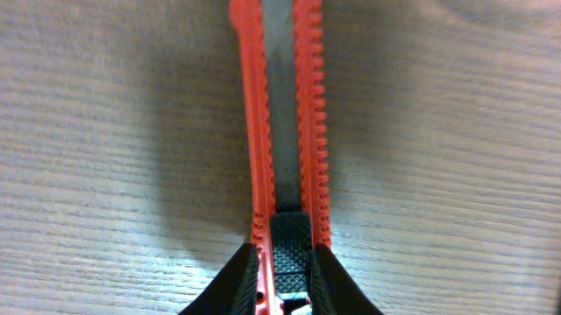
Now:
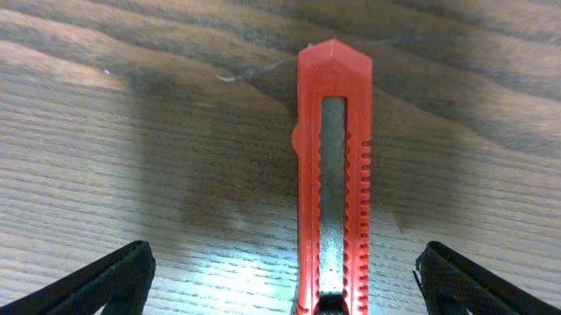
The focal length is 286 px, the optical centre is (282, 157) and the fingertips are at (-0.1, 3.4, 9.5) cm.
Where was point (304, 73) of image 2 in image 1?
out of view
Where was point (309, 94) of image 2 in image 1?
out of view
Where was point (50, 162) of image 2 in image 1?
out of view
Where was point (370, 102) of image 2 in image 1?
out of view
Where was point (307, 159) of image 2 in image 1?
[248, 32]
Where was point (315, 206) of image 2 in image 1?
[261, 88]
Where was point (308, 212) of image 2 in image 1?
[255, 96]
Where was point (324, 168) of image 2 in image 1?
[270, 45]
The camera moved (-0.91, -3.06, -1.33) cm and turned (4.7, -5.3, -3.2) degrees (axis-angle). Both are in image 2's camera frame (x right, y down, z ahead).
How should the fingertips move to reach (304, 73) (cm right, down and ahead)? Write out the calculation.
Match in image 1: out of view, so can't triangulate
Depth ≈ 9.6 cm
Right of the camera = (x - centre x) * depth / focal length = (304 - 282) * 9.6 / 286 = 0.7 cm
Down from the camera = (y - centre y) * depth / focal length = (73 - 157) * 9.6 / 286 = -2.8 cm
Offset = (right, down, depth) - fingertips = (0.7, -2.8, 9.6) - (-0.1, 3.4, 9.5) = (0.8, -6.2, 0.1) cm
If I closed now, would that point be between the fingertips? no
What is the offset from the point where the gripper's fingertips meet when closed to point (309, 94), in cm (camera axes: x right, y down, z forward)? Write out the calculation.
Match in image 1: out of view, so can't triangulate
Depth ≈ 9.7 cm
Right of the camera = (x - centre x) * depth / focal length = (309 - 282) * 9.7 / 286 = 0.9 cm
Down from the camera = (y - centre y) * depth / focal length = (94 - 157) * 9.7 / 286 = -2.1 cm
Offset = (right, down, depth) - fingertips = (0.9, -2.1, 9.7) - (-0.1, 3.4, 9.5) = (1.0, -5.5, 0.2) cm
If I closed now, would that point be between the fingertips? no
